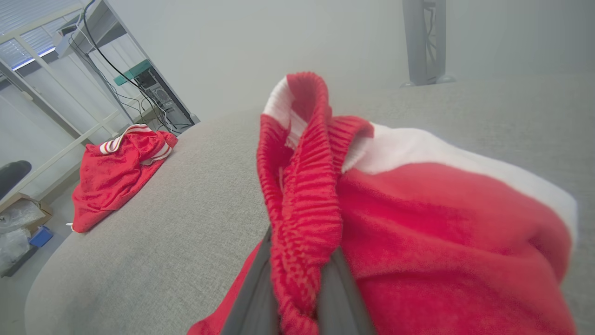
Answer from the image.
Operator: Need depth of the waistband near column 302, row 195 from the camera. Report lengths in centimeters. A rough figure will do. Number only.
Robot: 8
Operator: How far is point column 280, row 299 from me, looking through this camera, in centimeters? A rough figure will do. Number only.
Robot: 6
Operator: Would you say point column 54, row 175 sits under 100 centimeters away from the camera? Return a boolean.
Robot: false
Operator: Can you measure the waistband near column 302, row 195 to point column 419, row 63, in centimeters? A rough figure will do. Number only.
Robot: 55
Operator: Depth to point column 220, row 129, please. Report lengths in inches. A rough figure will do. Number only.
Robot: 17
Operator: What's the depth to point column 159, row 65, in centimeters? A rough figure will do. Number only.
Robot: 94
